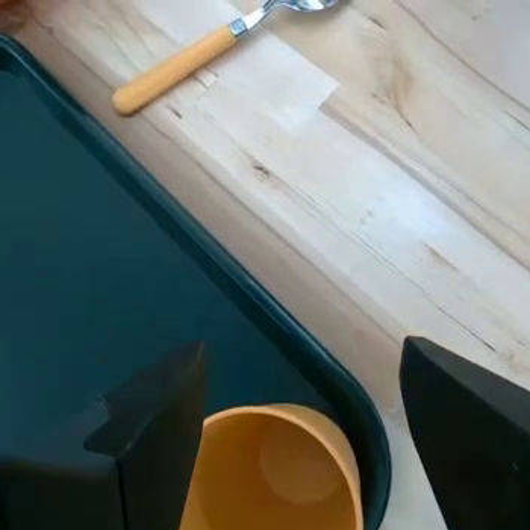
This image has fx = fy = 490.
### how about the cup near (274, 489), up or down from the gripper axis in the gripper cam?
Down

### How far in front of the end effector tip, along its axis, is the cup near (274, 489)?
4.8 inches

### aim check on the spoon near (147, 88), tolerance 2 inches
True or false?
False

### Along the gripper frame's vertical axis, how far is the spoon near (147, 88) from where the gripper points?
Up: 2.2 inches

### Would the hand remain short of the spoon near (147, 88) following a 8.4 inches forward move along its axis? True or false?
True

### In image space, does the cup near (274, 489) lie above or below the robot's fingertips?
Below

